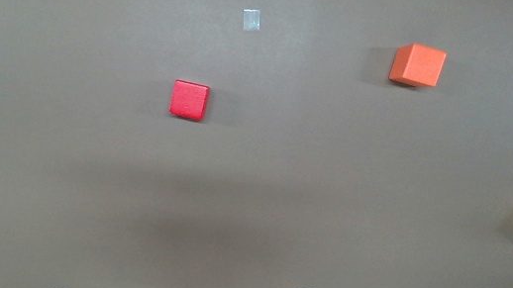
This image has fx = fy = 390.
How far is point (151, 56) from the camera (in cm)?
58.6
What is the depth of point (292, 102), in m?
0.590
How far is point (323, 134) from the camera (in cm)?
59.7
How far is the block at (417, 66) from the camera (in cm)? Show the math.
Actual span ≈ 5.4 cm
Edges: (412, 85), (423, 46)
Span in the image = √((423 − 412)² + (85 − 46)²) = 41 px
Distance from the camera = focal length × actual span / span in the image = 390 × 5.4 / 41 = 51.4 cm
